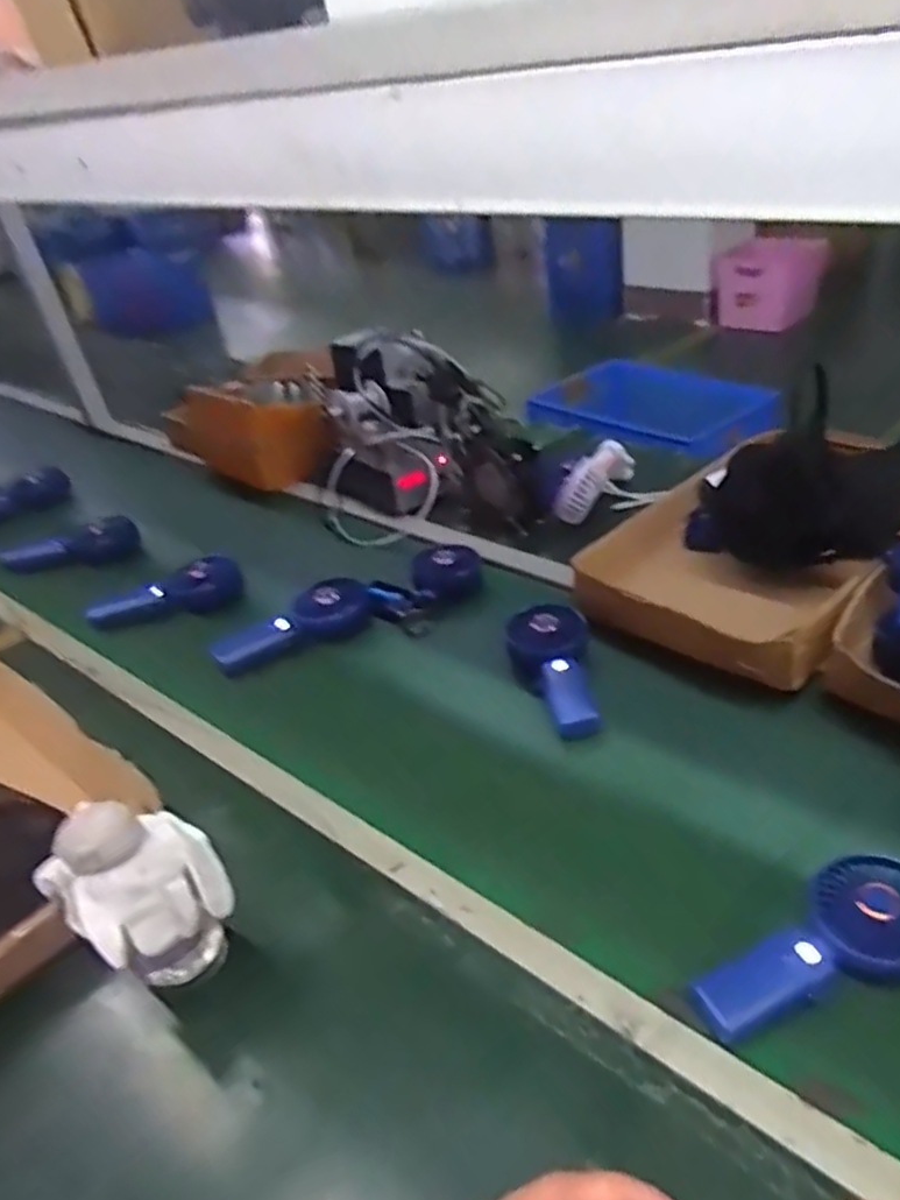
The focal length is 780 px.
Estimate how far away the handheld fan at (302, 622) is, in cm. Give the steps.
Opposite edges: (210, 654), (371, 597)
Actual size: about 19.7 cm
Apparent size = sqrt((371 - 210)^2 + (654 - 597)^2) = 171 px
Depth = focal length * actual size / apparent size = 780 * 19.7 / 171 = 89.9 cm
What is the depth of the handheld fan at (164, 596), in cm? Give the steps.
Opposite edges: (89, 624), (242, 574)
Actual size: about 20.2 cm
Apparent size = sqrt((242 - 89)^2 + (624 - 574)^2) = 161 px
Depth = focal length * actual size / apparent size = 780 * 20.2 / 161 = 97.9 cm
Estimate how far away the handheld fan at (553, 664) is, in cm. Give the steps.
Opposite edges: (541, 604), (563, 739)
Actual size: about 14.4 cm
Apparent size = sqrt((563 - 541)^2 + (739 - 604)^2) = 137 px
Depth = focal length * actual size / apparent size = 780 * 14.4 / 137 = 82.0 cm
